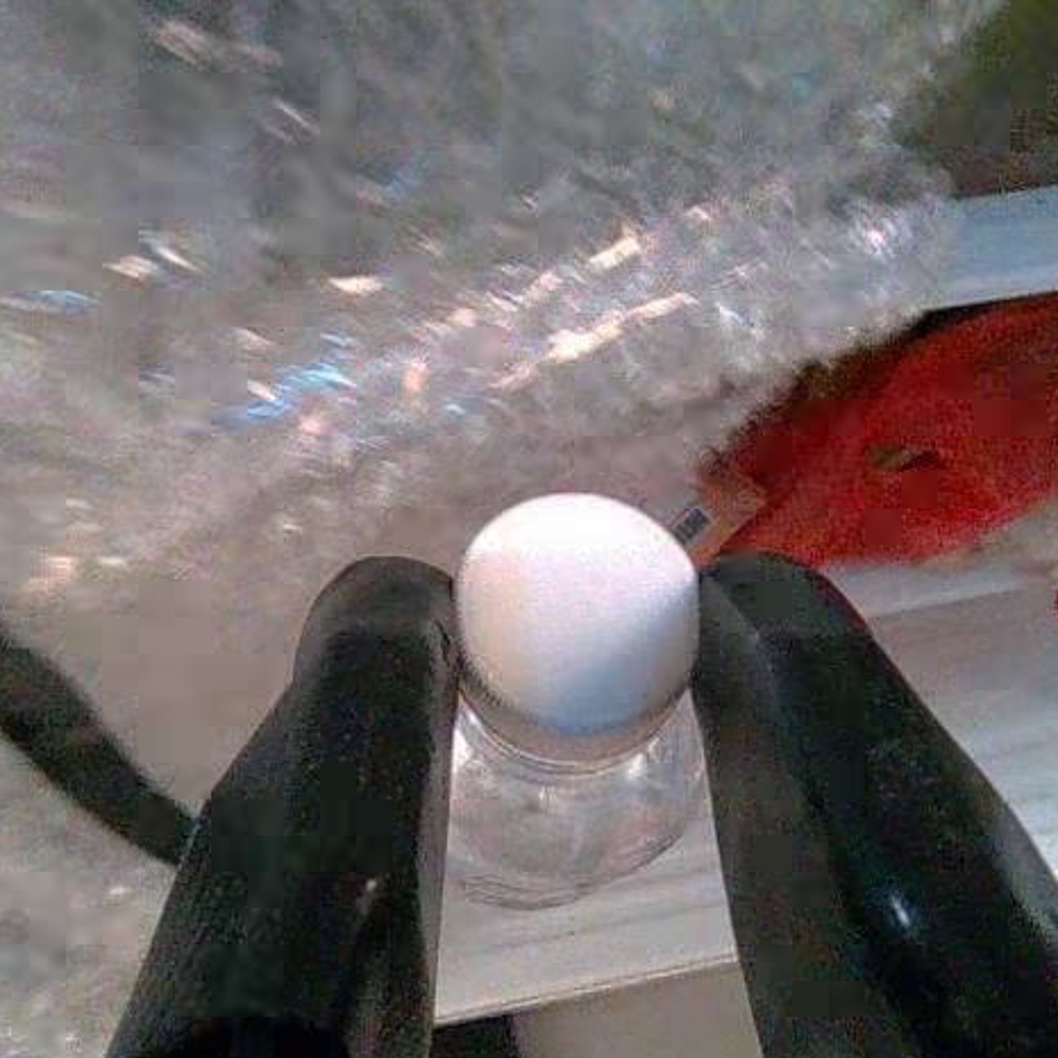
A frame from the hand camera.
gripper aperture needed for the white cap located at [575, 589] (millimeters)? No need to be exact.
24
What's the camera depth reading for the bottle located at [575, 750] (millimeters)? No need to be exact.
93
